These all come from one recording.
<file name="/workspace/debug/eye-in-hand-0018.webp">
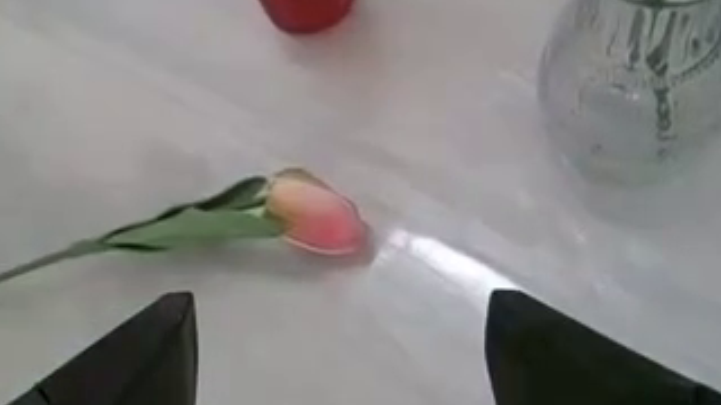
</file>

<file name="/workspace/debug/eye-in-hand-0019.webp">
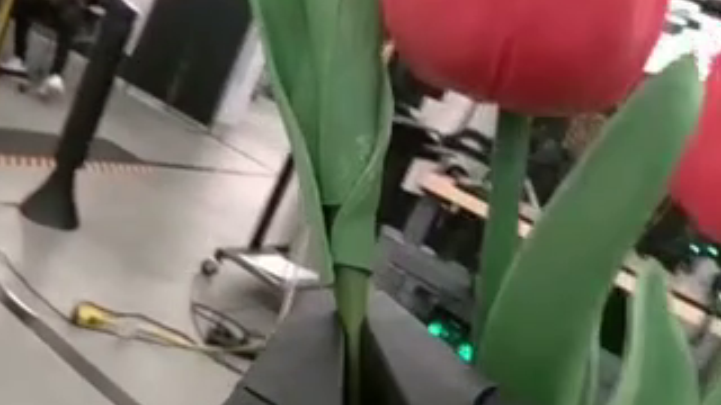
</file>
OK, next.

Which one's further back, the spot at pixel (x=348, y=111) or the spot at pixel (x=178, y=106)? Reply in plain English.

I'd go with the spot at pixel (x=178, y=106).

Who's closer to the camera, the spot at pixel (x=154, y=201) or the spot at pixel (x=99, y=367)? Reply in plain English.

The spot at pixel (x=99, y=367) is nearer.

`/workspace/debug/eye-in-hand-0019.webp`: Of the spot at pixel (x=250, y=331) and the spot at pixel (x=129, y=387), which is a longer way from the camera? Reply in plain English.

The spot at pixel (x=250, y=331) is the farther one.

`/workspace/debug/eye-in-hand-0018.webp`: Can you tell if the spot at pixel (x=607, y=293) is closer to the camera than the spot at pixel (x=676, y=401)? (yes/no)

no

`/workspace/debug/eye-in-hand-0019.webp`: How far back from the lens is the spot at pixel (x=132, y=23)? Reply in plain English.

I'd estimate 284.2 centimeters.

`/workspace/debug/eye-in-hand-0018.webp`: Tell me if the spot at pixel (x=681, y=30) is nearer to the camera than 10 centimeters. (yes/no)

no

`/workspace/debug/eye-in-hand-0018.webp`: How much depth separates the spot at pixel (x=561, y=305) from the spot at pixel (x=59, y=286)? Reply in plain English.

Around 5.8 centimeters, I think.

